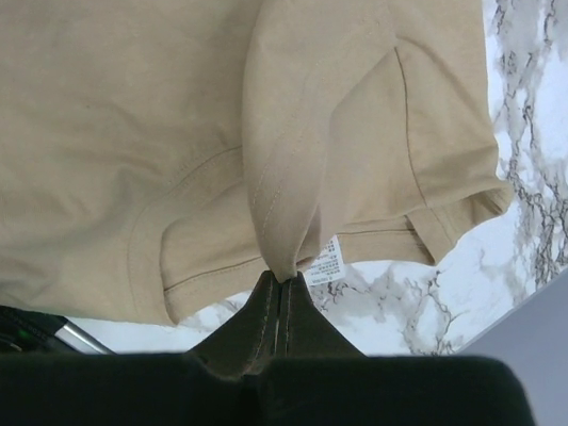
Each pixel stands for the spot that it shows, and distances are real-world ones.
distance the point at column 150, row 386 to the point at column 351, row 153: 21.1 centimeters
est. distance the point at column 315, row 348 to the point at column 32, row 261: 17.6 centimeters
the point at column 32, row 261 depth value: 20.3 centimeters
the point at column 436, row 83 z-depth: 23.6 centimeters
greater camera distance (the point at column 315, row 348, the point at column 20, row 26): The point at column 20, row 26
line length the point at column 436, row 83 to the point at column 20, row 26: 20.6 centimeters
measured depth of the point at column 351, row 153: 23.3 centimeters
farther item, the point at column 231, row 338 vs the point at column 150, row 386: The point at column 231, row 338
